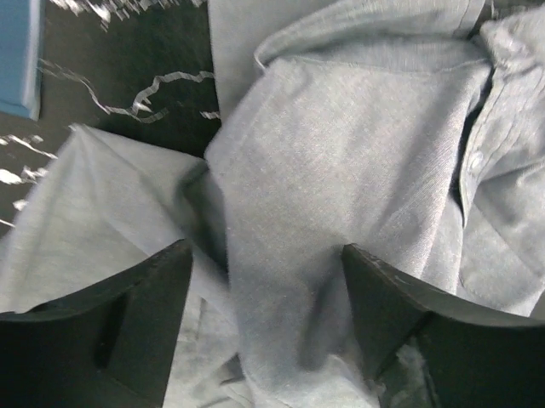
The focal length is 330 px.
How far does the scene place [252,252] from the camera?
0.147 metres

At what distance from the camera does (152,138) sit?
0.675 ft

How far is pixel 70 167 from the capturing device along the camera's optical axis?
194 mm

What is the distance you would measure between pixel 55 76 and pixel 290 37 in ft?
0.458

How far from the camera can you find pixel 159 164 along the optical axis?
0.179m

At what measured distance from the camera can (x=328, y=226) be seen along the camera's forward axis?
0.147m

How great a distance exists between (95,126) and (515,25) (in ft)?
0.749

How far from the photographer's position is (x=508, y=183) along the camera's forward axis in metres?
0.182

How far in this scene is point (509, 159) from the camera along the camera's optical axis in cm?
17.4

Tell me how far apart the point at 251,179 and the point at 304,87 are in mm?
48

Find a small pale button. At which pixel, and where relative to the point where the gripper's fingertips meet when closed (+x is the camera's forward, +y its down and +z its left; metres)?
[475, 160], offset (0.020, -0.043, -0.106)

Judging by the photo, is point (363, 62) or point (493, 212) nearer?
point (363, 62)

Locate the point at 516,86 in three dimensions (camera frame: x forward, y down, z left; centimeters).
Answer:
(15.4, -5.7, -11.4)

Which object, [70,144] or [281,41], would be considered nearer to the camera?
[281,41]

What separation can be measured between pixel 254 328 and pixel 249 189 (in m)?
0.061

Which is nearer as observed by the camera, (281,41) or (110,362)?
(110,362)

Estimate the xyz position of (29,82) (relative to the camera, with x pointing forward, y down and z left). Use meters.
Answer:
(0.189, -0.072, 0.141)

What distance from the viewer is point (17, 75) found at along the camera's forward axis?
187 millimetres

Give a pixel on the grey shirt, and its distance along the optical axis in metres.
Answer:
(341,153), 0.148 metres
